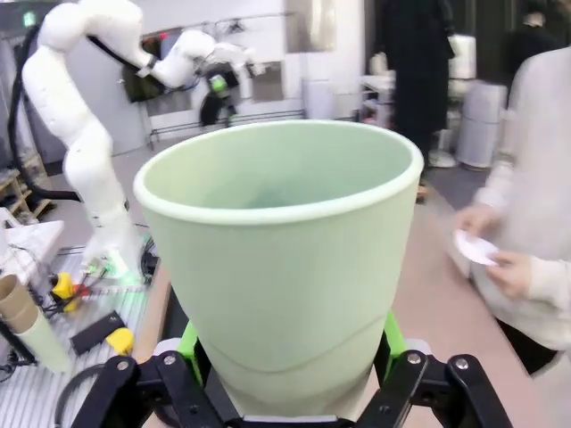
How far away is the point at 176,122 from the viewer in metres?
3.90

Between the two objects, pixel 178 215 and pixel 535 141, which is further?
pixel 535 141

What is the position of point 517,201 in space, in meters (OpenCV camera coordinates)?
(0.445, -0.039, 0.525)

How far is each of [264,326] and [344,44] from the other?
419.2 centimetres

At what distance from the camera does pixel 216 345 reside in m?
0.09

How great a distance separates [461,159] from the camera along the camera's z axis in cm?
288.4

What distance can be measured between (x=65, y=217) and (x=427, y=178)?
3394 millimetres

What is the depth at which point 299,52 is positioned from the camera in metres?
3.56

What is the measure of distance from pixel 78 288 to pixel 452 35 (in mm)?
2403

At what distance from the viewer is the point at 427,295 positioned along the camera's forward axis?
1.708ft

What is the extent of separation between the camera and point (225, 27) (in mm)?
3274

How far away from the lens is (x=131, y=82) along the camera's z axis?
321.9cm

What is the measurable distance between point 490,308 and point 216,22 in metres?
3.89

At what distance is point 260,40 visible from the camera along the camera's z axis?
3.45 m

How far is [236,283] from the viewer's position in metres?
0.07

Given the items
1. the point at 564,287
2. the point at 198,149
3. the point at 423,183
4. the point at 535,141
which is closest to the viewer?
the point at 198,149

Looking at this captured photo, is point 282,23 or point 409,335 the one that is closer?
point 409,335

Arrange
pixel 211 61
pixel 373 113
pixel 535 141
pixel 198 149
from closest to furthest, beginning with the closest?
pixel 198 149 < pixel 535 141 < pixel 211 61 < pixel 373 113

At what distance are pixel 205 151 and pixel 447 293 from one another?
0.53 meters

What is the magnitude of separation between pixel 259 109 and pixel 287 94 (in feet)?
1.32

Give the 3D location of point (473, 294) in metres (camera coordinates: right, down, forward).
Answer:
(0.328, 0.130, 0.505)

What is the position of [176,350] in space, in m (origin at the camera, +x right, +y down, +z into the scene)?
(-0.039, 0.045, 0.101)
